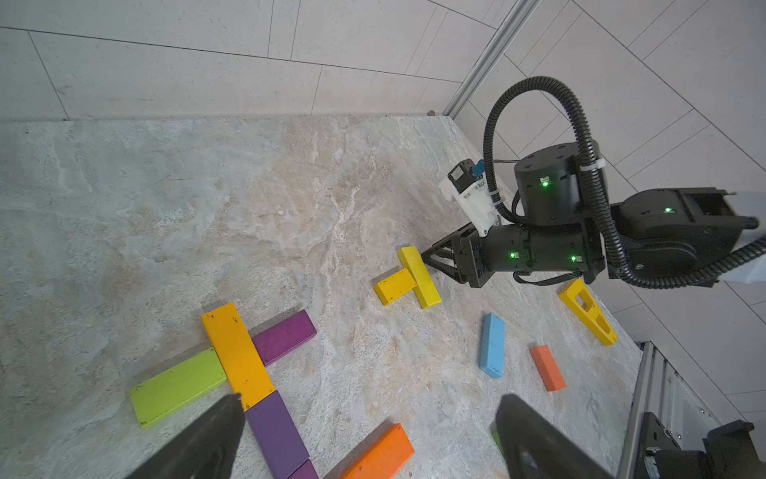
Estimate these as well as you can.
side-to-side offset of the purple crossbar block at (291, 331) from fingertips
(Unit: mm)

For the purple crossbar block at (291, 331): 81 millimetres to the left.

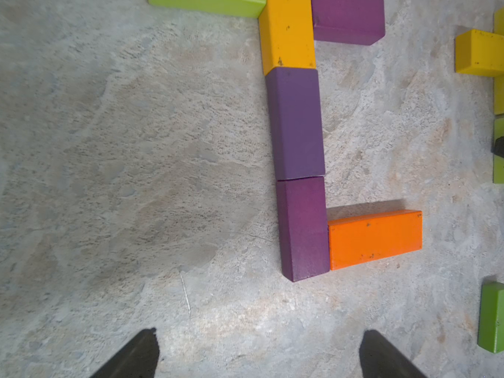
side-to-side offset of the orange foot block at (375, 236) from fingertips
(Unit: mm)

For the orange foot block at (375, 236): 79 millimetres to the right.

